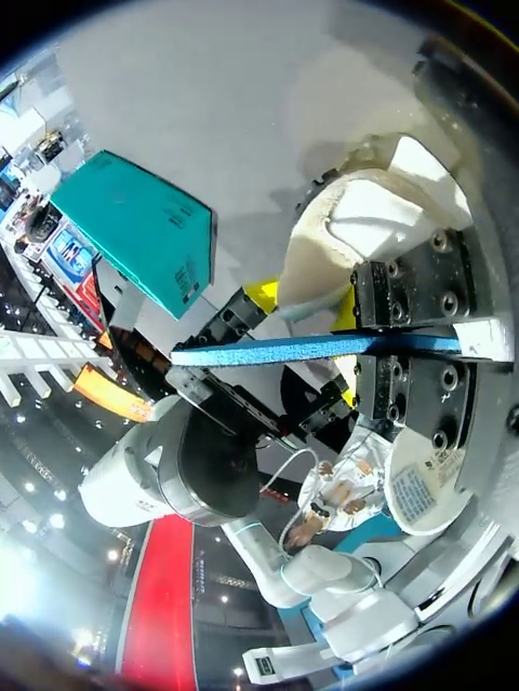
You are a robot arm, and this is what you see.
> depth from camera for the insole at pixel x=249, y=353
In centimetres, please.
Roughly 8.3 centimeters.
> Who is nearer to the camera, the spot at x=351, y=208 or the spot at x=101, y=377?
The spot at x=351, y=208.
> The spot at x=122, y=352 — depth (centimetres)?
Close to 235.9 centimeters.
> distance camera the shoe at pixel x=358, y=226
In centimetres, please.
7.0 centimeters from the camera.
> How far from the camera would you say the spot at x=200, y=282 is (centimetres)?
Approximately 52.7 centimeters.
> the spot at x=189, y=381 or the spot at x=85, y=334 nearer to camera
The spot at x=189, y=381, by the look of it.
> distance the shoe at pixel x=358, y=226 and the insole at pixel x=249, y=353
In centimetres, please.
Roughly 6.3 centimeters.
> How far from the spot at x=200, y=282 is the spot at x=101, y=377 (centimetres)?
About 624.8 centimeters, straight-line.
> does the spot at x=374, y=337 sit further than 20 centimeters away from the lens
no
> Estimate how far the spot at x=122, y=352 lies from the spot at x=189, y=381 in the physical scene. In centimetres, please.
About 263.6 centimeters apart.
